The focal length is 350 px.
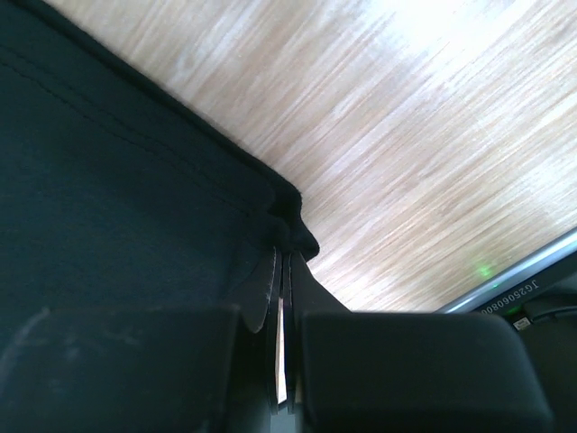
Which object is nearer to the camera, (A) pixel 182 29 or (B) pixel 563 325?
(A) pixel 182 29

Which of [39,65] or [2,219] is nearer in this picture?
[39,65]

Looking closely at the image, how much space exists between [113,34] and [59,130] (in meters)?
0.043

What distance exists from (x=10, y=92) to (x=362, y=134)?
0.130m

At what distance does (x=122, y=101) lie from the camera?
12.9 cm

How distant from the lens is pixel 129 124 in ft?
0.437

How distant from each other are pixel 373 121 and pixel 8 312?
0.207m

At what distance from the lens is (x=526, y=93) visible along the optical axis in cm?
13.0

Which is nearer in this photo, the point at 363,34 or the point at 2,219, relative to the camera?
the point at 363,34

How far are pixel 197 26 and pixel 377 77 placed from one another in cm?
6.5

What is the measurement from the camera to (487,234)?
0.165 metres

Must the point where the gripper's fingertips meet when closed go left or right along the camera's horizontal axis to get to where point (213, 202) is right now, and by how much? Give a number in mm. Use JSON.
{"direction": "left", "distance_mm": 30}

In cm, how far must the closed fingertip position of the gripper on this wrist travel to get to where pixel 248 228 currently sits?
2.3

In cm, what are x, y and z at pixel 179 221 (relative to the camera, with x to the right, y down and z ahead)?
(-4.9, 0.2, 15.7)

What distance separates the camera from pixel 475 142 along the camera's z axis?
5.53 inches

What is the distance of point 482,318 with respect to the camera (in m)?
0.035

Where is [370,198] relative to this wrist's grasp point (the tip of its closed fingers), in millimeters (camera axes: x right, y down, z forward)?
(38, -25, 4)

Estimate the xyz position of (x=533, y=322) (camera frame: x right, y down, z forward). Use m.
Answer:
(0.119, 0.052, 0.170)

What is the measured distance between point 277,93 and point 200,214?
62 mm

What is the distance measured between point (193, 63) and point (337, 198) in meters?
0.078

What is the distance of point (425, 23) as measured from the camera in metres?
0.117

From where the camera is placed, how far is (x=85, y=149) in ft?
0.453

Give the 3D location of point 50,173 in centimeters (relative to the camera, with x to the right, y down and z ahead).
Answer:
(-9.8, -1.7, 14.3)

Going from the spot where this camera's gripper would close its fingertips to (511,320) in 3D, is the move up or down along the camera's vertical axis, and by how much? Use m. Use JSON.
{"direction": "down", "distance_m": 0.035}

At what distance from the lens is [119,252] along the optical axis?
0.542 feet
